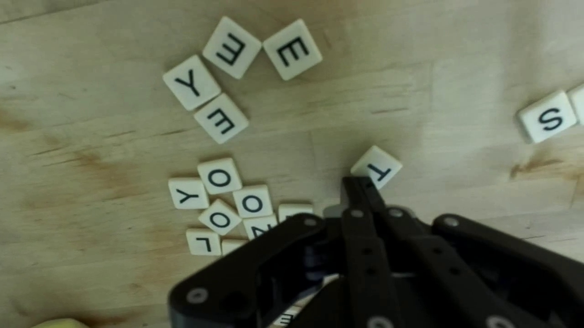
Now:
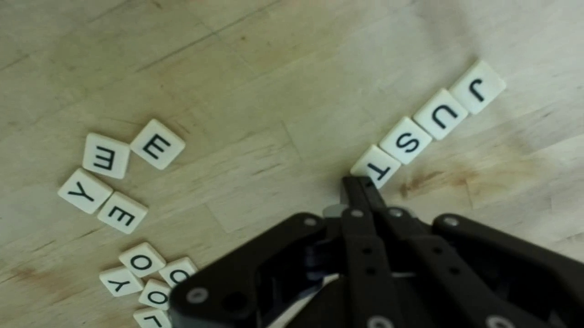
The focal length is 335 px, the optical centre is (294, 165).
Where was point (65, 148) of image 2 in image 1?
[189, 27]
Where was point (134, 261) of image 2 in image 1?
[212, 175]
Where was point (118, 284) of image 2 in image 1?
[185, 195]
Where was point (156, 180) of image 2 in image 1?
[270, 91]
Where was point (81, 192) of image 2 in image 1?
[189, 82]
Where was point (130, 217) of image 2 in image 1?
[230, 125]
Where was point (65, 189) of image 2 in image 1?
[173, 74]
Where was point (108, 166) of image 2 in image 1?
[231, 61]
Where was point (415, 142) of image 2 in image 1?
[558, 121]
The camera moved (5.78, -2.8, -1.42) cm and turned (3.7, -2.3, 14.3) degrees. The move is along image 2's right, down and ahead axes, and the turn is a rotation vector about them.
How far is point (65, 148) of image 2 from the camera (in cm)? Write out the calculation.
Same point in image 1: (189, 27)
Lens distortion: small
Without the rotation = (189, 27) rotated by (-3.7, 2.3, -14.3) degrees = (179, 80)
Shift in x = 179 − 65 = 114 px
Pixels from centre = 179 − 294 = -115 px
Depth = (focal length × move right − pixels from centre × move ahead) / shift = (335 × 5.78 − (-115) × (-1.42)) / 114 = (1936.3 − 163.3) / 114 = 1773 / 114 = 15.6 cm
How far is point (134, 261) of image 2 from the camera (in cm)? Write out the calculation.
Same point in image 1: (212, 175)
Lens distortion: small
Without the rotation = (212, 175) rotated by (-3.7, 2.3, -14.3) degrees = (233, 215)
Shift in x = 233 − 134 = 99 px
Pixels from centre = 233 − 294 = -61 px
Depth = (focal length × move right − pixels from centre × move ahead) / shift = (335 × 5.78 − (-61) × (-1.42)) / 99 = (1936.3 − 86.62) / 99 = 1849.68 / 99 = 18.7 cm
